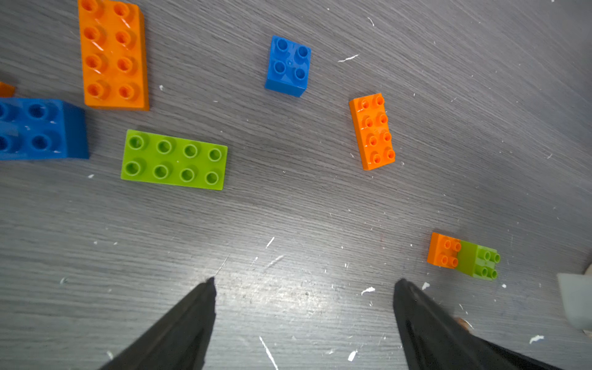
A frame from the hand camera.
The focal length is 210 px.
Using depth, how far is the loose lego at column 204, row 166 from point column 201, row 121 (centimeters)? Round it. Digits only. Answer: 3
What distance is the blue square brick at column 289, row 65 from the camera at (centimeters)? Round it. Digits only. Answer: 16
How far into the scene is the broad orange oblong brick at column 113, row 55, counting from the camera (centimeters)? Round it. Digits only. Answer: 13
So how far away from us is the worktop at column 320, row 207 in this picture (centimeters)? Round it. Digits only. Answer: 19
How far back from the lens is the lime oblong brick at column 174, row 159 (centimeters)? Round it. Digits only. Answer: 14
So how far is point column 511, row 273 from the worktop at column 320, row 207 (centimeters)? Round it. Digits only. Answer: 30
